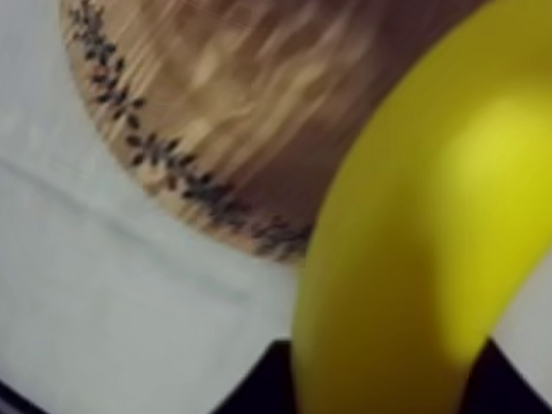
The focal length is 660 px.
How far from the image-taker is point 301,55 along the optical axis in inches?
12.25

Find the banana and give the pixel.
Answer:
(496, 214)

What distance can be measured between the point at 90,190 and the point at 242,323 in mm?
110

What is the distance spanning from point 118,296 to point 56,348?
0.060 metres

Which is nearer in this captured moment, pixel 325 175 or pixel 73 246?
pixel 325 175

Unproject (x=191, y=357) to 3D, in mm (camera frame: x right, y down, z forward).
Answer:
(-48, 82, 356)

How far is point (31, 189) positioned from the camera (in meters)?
0.367

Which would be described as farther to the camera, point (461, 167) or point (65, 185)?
point (65, 185)

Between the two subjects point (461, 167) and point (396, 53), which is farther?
point (396, 53)

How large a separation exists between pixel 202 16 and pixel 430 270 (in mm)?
260

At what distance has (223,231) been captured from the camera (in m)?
0.328

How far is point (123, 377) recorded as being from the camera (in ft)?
1.215

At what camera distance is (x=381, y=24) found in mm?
299

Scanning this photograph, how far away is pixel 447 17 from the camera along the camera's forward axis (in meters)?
0.290

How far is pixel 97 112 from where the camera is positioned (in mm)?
337

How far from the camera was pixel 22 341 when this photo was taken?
38.7 cm

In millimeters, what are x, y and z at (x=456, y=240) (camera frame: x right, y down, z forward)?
(25, 5, 88)

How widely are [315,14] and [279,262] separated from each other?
0.123 m
